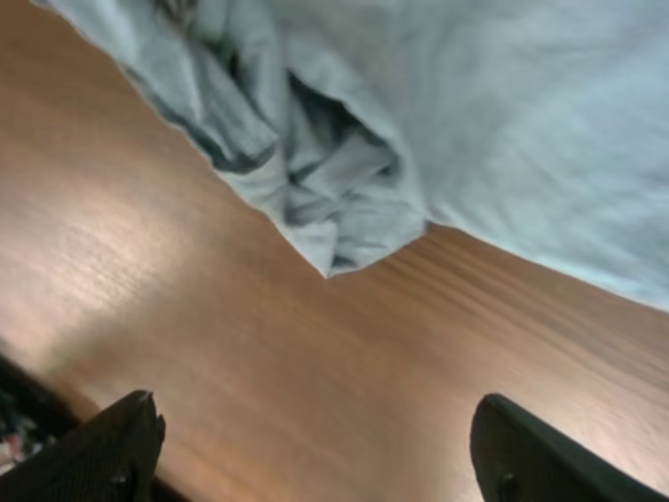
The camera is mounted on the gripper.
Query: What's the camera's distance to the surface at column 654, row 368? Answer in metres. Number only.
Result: 0.290
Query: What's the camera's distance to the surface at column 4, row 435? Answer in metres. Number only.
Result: 0.472
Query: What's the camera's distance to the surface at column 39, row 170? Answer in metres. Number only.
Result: 0.430
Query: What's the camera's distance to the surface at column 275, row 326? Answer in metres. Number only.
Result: 0.376
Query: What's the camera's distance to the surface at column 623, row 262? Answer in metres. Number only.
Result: 0.280
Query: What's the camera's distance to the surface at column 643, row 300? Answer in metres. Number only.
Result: 0.279
